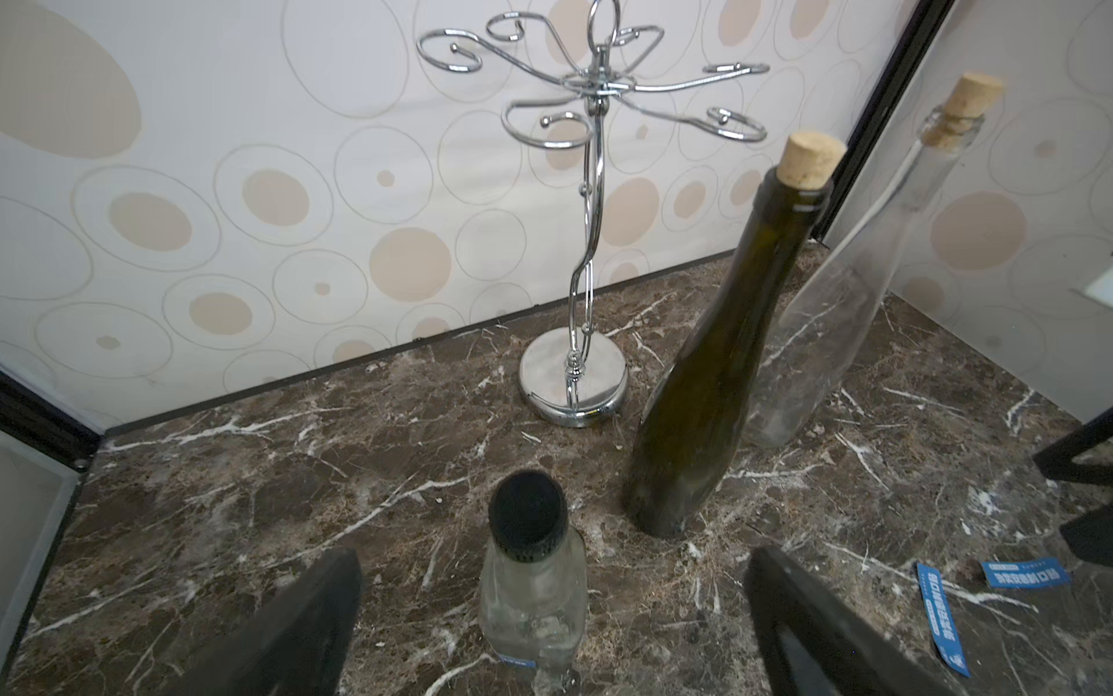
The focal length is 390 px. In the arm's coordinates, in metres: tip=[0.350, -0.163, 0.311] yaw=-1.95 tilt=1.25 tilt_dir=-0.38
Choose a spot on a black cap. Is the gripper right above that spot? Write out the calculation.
Black cap: pixel (528, 513)
Where the gripper would land: below the image
Offset right in the image ≈ -0.008 m
Offset up in the image ≈ 0.026 m
Image right, in the arm's axes = (cos(yaw), sin(yaw)) = (cos(-1.95), sin(-1.95)) = (-0.370, -0.929)
Image up, in the arm's axes = (-sin(yaw), cos(yaw)) = (0.929, -0.370)
Move = offset right * image right + offset up * image up = -0.008 * (-0.370, -0.929) + 0.026 * (0.929, -0.370) = (0.027, -0.002) m
New position = tip + move = (0.350, -0.163) + (0.027, -0.002) = (0.377, -0.165) m
Distance to move = sqrt(0.027^2 + (-0.002)^2) = 0.027 m
Lined up (within 0.02 m)? 0.027 >= 0.02, so no
